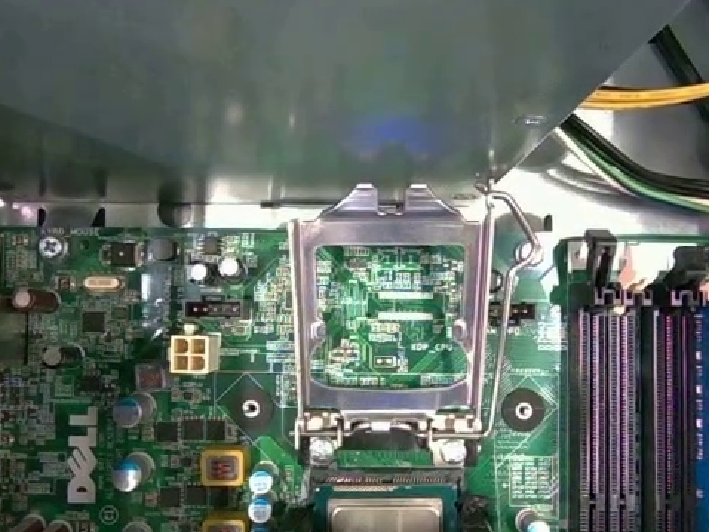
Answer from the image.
what depth is the socket at pixel (368, 479) at
Report lengths in centimetres. Round it. Don't use digits.
Answer:
Fifteen centimetres.
what depth is pixel (346, 337) at
Report lengths in centimetres. Round it. Don't use digits.
Answer:
Sixteen centimetres.
what depth is the green motherboard at pixel (109, 383) at
Report lengths in centimetres. Round it. Don't use digits.
Answer:
Sixteen centimetres.
what depth is pixel (5, 151) at
Report lengths in centimetres. Round it. Don't use digits.
Answer:
Twelve centimetres.
what depth is pixel (218, 105) at
Report lengths in centimetres. Round it. Don't use digits.
Answer:
Nine centimetres.
what depth is pixel (506, 166) at
Report lengths in centimetres. Round it. Don't use digits.
Answer:
Thirteen centimetres.
